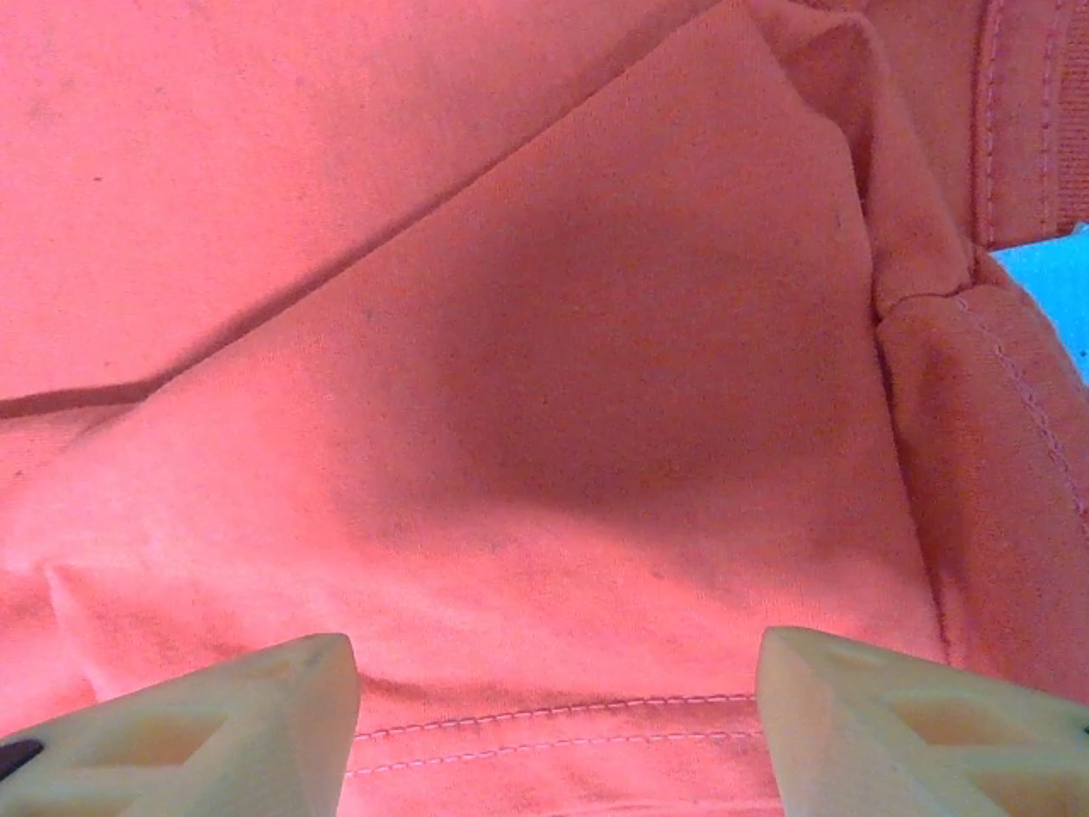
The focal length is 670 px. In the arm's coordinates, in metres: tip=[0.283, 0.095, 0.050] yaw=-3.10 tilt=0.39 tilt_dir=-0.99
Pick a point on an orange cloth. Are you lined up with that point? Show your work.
Orange cloth: at (664, 370)
Spot straight below the gripper: (589, 583)
Gap right in the image ≈ 0.014 m
Gap up in the image ≈ 0.038 m
Image right, in the arm's axes = (cos(yaw), sin(yaw)) = (cos(-3.10), sin(-3.10)) = (-0.999, -0.042)
Image up, in the arm's axes = (-sin(yaw), cos(yaw)) = (0.042, -0.999)
Move = gap right × image right + gap up × image up = 0.014 × (-0.999, -0.042) + 0.038 × (0.042, -0.999) = (-0.012, -0.039) m
Target = tip + move = (0.283, 0.095) + (-0.012, -0.039) = (0.271, 0.056) m
Length of the move = √((-0.012)² + (-0.039)²) = 0.041 m
Lined up (within 0.02 m)? 0.041 ≥ 0.02, so no
